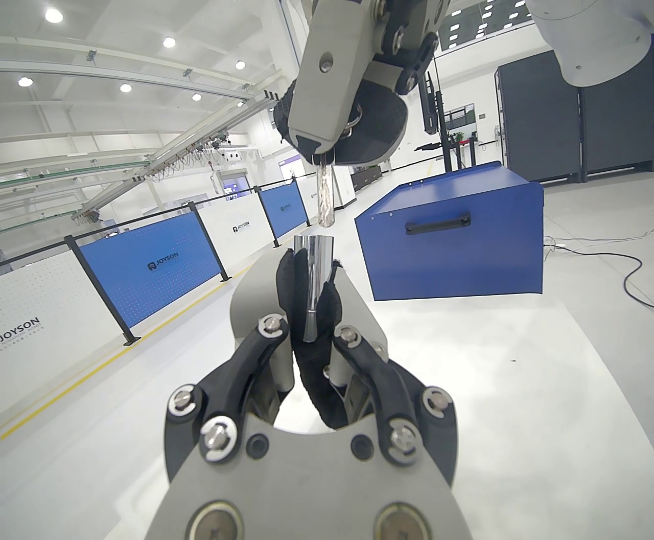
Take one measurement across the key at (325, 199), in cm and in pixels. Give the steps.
True size ≈ 2.9 cm
Edge pixels: (324, 165), (326, 227)
Size in the image = √((326 - 324)² + (227 - 165)²) = 62 px
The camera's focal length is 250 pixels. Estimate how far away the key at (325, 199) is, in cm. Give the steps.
Distance from the camera = focal length · true size / size in the image = 250 · 2.9 / 62 = 11.7 cm
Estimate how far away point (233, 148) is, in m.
6.33
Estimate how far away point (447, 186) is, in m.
0.75
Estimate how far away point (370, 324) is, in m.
0.10
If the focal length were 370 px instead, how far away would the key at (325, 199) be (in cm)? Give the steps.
Distance from the camera = focal length · true size / size in the image = 370 · 2.9 / 62 = 17.3 cm
